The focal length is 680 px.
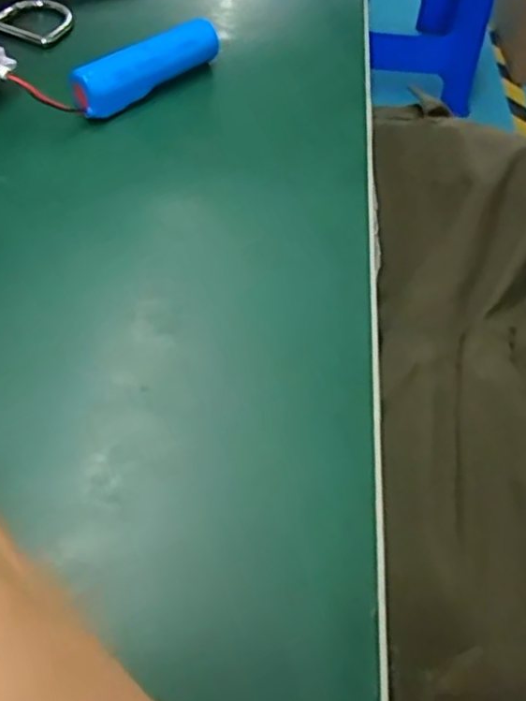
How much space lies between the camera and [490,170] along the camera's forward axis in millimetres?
446

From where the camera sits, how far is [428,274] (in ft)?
1.39

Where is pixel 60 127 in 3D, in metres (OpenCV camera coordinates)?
(-0.078, -0.087, 0.243)

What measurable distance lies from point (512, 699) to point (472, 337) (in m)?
0.16

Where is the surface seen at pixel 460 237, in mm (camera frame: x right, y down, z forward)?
(119, -76, 428)

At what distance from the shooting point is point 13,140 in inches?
9.27

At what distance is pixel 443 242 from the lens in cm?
42.9

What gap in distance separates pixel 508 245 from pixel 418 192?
64mm

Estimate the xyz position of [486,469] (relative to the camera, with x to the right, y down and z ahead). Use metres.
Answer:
(0.102, 0.048, 0.353)

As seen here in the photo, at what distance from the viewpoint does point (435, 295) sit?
41.9 cm

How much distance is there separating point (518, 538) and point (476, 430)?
5.1 centimetres

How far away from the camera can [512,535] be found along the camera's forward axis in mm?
336

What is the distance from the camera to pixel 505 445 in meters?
0.36

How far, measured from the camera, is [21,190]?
0.23 meters

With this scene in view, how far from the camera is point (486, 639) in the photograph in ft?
1.04
